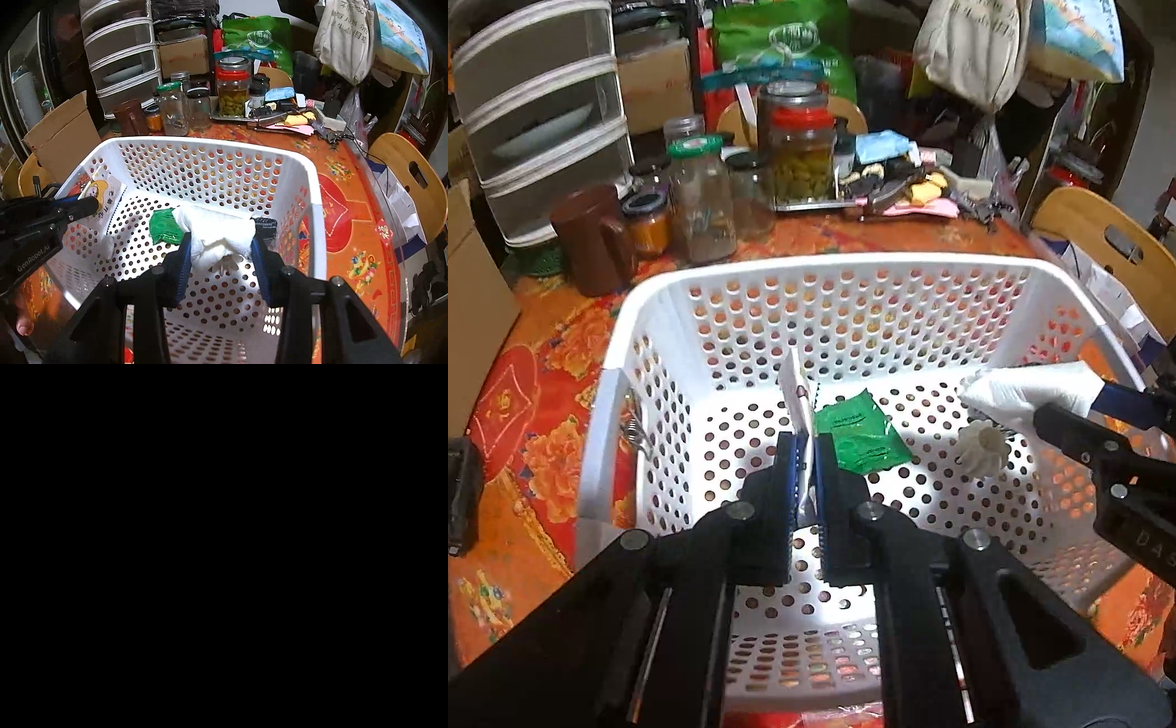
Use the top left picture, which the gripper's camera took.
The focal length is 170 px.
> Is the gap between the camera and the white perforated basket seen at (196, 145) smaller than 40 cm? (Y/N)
Y.
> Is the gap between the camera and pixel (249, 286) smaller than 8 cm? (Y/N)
N.
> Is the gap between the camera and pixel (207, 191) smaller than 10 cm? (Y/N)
N.
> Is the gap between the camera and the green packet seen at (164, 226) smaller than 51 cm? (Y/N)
Y.
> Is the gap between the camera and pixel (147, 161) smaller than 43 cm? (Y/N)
Y.
